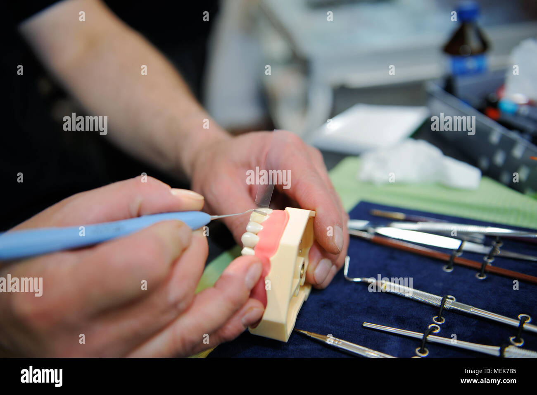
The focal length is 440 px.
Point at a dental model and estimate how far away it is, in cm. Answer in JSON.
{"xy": [280, 266], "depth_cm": 18.8}
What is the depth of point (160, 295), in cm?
15.5
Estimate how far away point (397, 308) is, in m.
0.21
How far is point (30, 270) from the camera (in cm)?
14.5
